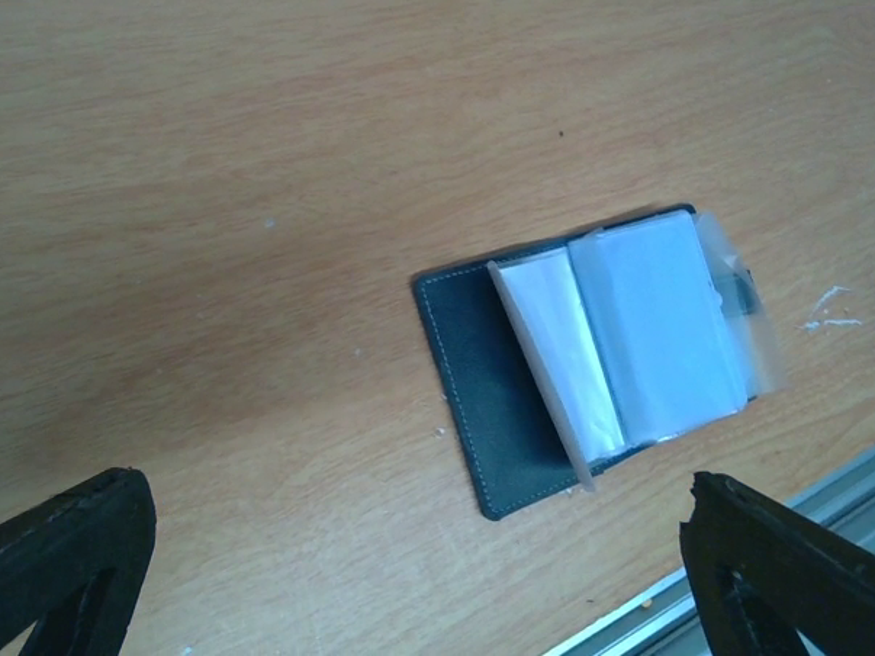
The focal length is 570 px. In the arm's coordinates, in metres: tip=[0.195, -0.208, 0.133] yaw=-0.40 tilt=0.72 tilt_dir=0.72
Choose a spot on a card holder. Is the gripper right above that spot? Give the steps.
Card holder: pixel (520, 466)
Spot straight below the gripper: (300, 451)
Error right in the image ≈ 0.091 m
Error up in the image ≈ -0.007 m
Image right, in the arm's axes = (cos(yaw), sin(yaw)) = (cos(-0.40), sin(-0.40)) = (0.921, -0.389)
Image up, in the arm's axes = (-sin(yaw), cos(yaw)) = (0.389, 0.921)
Move = error right × image right + error up × image up = 0.091 × (0.921, -0.389) + (-0.007) × (0.389, 0.921) = (0.081, -0.042) m
Goal = tip + move = (0.195, -0.208) + (0.081, -0.042) = (0.276, -0.250) m
Distance to move = √(0.081² + (-0.042)²) = 0.091 m
Lined up (within 0.02 m)? 0.091 ≥ 0.02, so no
